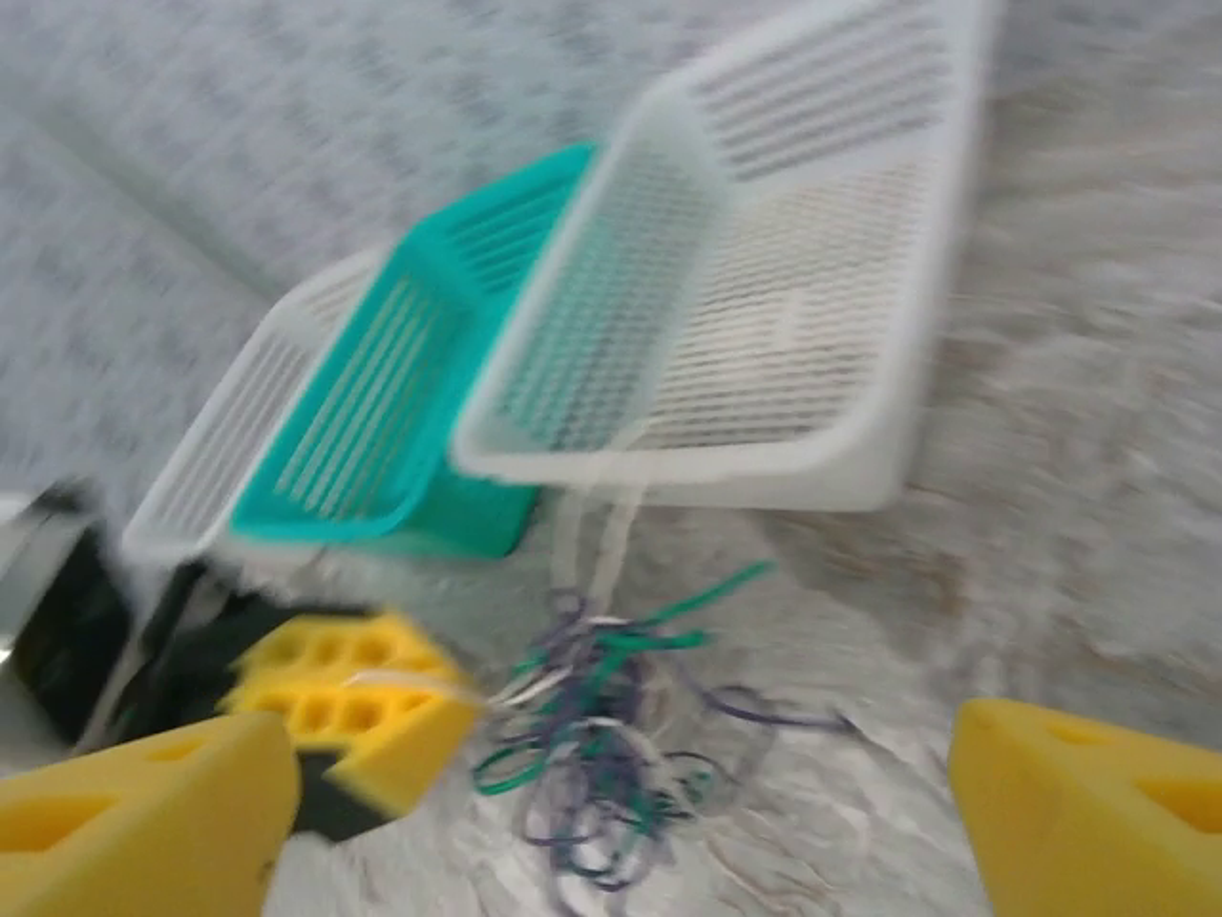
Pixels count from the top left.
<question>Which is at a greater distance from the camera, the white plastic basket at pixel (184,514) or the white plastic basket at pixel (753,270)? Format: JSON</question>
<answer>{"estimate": "white plastic basket at pixel (184,514)"}</answer>
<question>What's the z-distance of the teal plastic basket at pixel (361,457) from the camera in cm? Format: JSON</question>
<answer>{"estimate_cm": 66.2}</answer>
